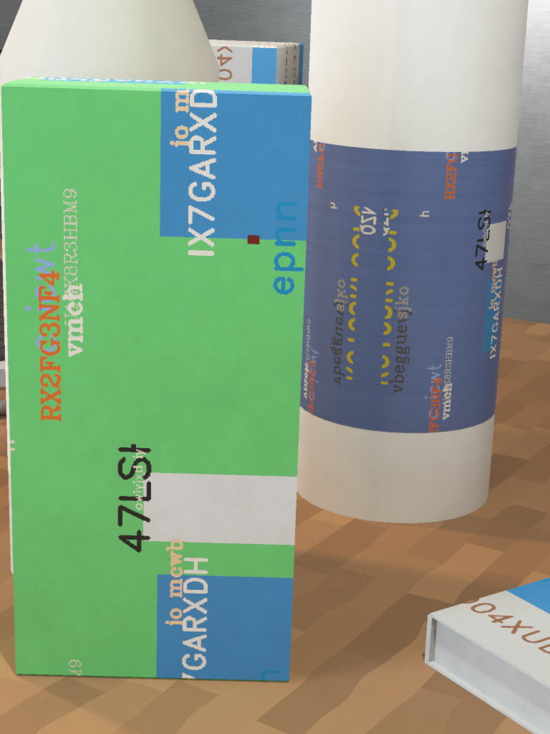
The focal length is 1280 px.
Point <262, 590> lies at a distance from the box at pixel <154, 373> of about 3.0in.
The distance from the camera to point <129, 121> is 14.2in.
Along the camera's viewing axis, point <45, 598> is 15.7in out.
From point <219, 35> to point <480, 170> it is 99.3in.
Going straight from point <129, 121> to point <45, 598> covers 5.9in.
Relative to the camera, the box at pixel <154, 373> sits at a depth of 14.9in.
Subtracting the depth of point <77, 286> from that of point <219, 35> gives 100.6in.
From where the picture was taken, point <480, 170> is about 19.9in away.
